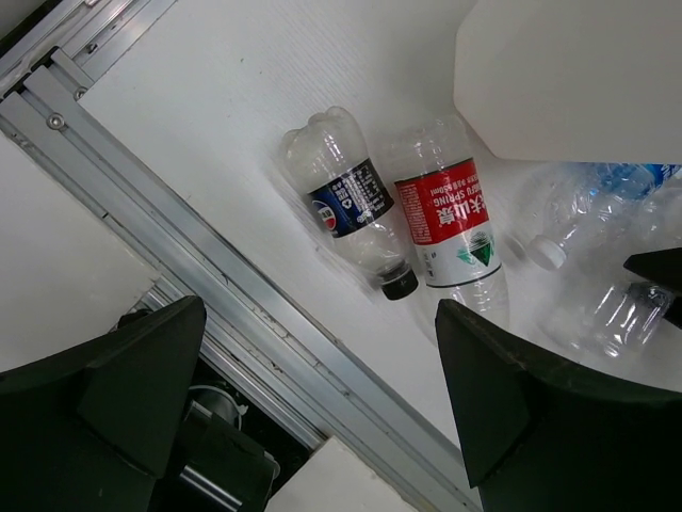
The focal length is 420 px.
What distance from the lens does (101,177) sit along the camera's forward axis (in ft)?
1.086

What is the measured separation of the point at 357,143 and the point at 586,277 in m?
0.273

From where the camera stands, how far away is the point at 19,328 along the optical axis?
32.5 cm

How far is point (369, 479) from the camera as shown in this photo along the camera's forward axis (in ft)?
1.286

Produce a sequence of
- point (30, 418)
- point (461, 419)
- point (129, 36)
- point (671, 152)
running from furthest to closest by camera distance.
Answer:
point (129, 36)
point (671, 152)
point (461, 419)
point (30, 418)

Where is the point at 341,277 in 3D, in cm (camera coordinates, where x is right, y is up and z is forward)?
(0.8, -1.6, 36.9)

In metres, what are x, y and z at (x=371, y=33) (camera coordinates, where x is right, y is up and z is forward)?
(0.032, 0.189, 0.347)

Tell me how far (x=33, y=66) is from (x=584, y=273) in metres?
0.511

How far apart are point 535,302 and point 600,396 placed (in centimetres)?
37.4

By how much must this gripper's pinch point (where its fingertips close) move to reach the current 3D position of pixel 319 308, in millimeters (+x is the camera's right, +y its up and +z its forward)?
(-7, -26, 220)

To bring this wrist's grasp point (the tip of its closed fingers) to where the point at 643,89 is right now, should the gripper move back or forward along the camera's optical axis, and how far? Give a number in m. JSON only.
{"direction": "forward", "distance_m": 0.035}

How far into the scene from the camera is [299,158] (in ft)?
1.006

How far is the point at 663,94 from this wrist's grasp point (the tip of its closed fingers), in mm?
175

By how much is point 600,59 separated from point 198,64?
0.275 meters

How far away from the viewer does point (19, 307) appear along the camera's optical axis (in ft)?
1.065

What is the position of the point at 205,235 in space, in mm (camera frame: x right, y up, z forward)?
(-107, 21, 349)

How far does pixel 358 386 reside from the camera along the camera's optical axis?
1.265 feet

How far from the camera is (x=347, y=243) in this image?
0.321 meters

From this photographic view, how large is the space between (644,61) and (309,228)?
0.246m

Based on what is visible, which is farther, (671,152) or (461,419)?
(671,152)

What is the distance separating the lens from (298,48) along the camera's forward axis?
34.0 centimetres

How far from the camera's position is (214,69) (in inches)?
13.06

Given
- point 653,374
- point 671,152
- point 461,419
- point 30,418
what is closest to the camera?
point 30,418

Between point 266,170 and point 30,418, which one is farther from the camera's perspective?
point 266,170

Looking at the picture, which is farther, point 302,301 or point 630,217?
point 630,217

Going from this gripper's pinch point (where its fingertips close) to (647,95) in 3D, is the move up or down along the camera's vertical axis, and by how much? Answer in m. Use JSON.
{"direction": "up", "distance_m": 0.090}

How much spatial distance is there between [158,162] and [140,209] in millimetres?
41
